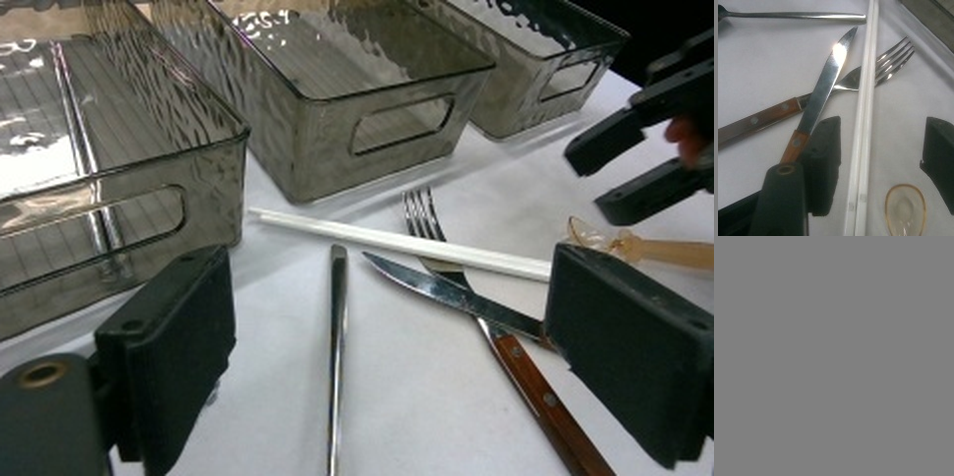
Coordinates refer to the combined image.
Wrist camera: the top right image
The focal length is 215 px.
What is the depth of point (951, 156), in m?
0.076
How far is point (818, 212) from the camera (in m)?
0.074
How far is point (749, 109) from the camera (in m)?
0.186
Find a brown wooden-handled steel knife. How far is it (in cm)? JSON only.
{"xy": [819, 98], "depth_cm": 17.6}
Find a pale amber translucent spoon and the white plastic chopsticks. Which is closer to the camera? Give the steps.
Pale amber translucent spoon: at (905, 208), depth: about 15.2 cm
White plastic chopsticks: at (863, 123), depth: about 17.4 cm
Comparison: 15.2 < 17.4
Answer: pale amber translucent spoon
